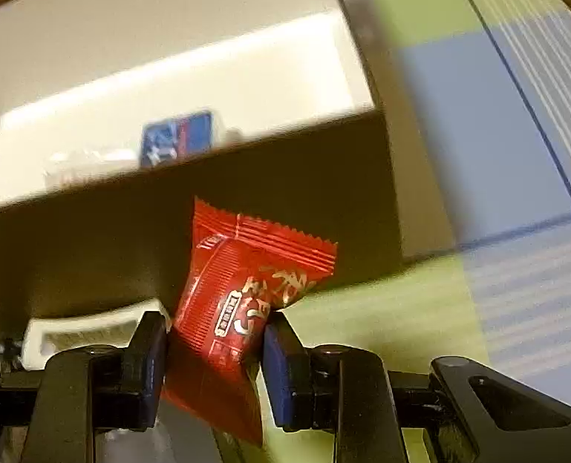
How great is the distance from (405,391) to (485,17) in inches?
14.72

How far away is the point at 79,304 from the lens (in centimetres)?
28.6

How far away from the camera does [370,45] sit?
39.8 cm

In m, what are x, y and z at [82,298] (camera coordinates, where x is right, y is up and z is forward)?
(-0.107, -0.037, 0.280)

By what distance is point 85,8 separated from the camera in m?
0.39

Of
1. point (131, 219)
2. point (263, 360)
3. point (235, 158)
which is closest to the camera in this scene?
point (263, 360)

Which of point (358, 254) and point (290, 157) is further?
point (358, 254)

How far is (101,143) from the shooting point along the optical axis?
40.6 cm

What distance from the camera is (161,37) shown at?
0.43 meters

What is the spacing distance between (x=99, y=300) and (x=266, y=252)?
170 millimetres

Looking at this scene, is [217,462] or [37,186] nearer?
[217,462]

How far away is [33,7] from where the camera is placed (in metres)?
0.38

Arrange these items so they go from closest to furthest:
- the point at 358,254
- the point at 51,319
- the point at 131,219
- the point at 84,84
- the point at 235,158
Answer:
1. the point at 235,158
2. the point at 131,219
3. the point at 358,254
4. the point at 51,319
5. the point at 84,84

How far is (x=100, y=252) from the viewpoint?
247mm

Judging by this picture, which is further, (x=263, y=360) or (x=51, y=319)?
(x=51, y=319)

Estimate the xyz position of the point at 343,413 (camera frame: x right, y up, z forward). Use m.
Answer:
(0.009, -0.027, 0.079)

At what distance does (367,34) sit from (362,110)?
23.8 cm

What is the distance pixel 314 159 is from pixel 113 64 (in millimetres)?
300

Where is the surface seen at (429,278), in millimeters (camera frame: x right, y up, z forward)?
(76, -25, 285)

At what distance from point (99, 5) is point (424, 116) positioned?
0.26m

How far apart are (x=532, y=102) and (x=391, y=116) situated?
3.77 inches

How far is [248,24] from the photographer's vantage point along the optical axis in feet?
1.40

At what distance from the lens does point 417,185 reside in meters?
0.32
